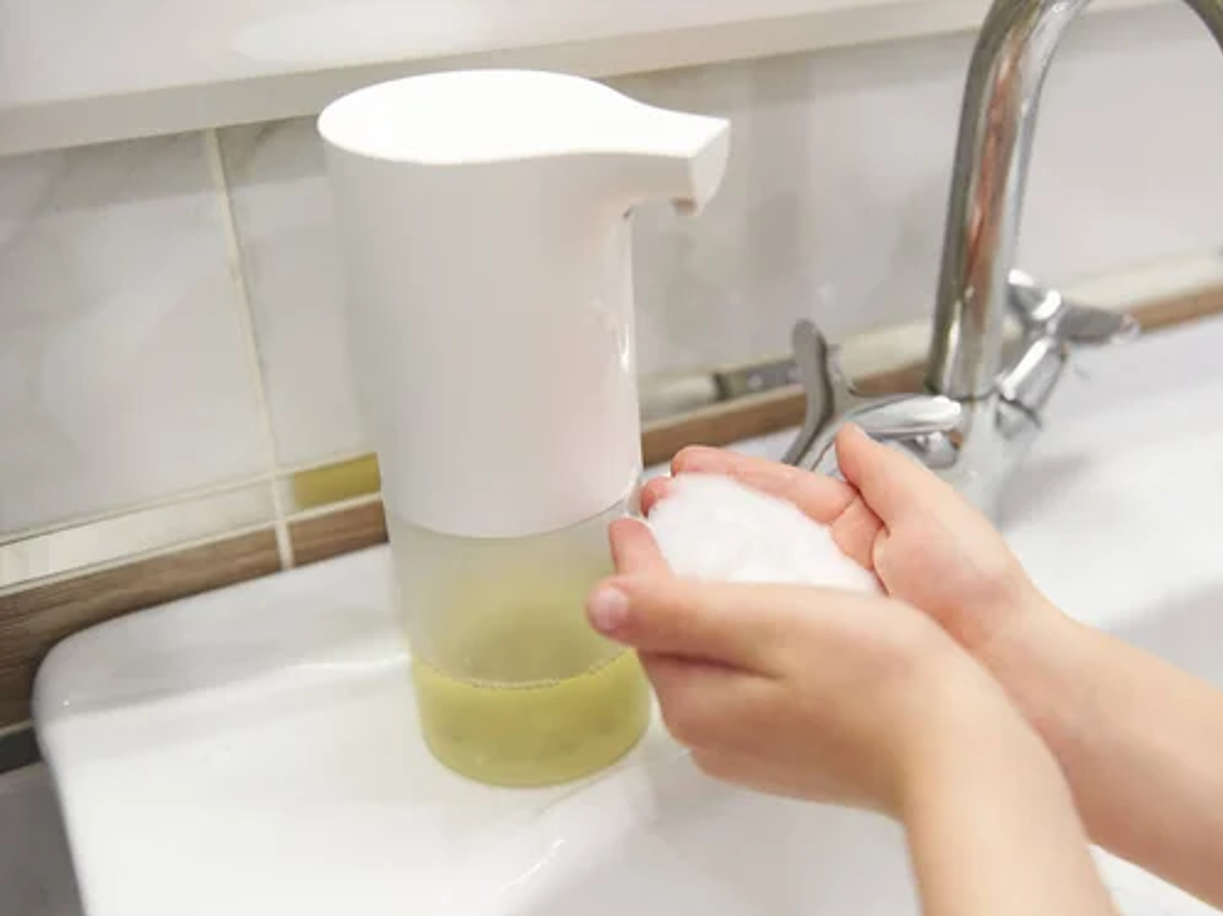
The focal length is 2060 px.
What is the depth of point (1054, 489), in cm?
72.3
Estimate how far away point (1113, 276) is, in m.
0.779
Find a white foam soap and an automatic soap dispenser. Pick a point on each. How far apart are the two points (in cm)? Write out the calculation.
White foam soap: at (747, 536), depth ≈ 54.8 cm
Automatic soap dispenser: at (507, 386), depth ≈ 51.7 cm
Offset across the image ≈ 7.2 cm
Depth offset = 54.8 - 51.7 = 3.1 cm
Total distance = √(offset across the image² + depth offset²) = √(7.2² + 3.1²) = 7.8 cm
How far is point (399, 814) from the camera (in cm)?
57.9
